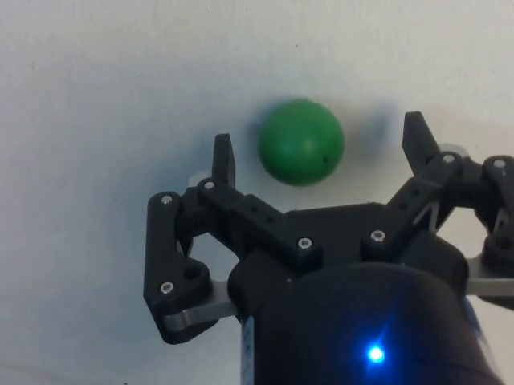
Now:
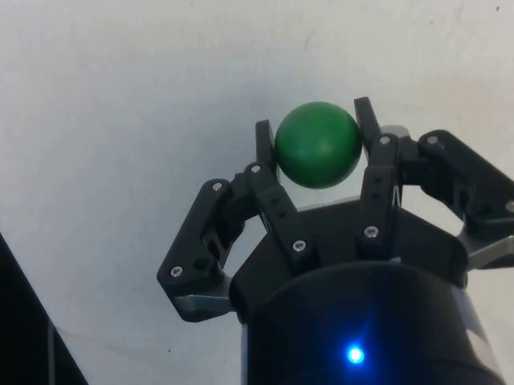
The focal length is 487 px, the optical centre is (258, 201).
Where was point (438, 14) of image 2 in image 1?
out of view
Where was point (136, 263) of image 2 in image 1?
[94, 281]
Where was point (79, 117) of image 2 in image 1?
[26, 70]
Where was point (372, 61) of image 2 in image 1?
[494, 30]
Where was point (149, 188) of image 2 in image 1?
[126, 185]
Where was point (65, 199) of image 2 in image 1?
out of view
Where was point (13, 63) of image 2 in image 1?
out of view
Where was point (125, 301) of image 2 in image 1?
[73, 327]
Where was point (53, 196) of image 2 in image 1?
out of view
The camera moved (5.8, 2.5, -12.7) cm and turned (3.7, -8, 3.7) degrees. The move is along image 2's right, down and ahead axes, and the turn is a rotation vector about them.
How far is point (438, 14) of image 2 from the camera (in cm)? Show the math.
Same point in image 1: out of view, so can't triangulate
Depth by eye ≈ 32.6 cm
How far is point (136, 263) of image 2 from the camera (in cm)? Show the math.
Same point in image 1: (94, 281)
Lens distortion: small
With the camera's turn undone = (94, 281) rotated by (-3.7, 8, -3.7) degrees = (171, 318)
Parallax in y = 318 - 263 = 55 px
Pixels from centre = 318 - 201 = 117 px
Depth = (focal length * move down - pixels from centre * move ahead) / parallax = (487 * 2.5 - 117 * (-12.7)) / 55 = (1217.5 - (-1485.9)) / 55 = 2703.4 / 55 = 49.2 cm
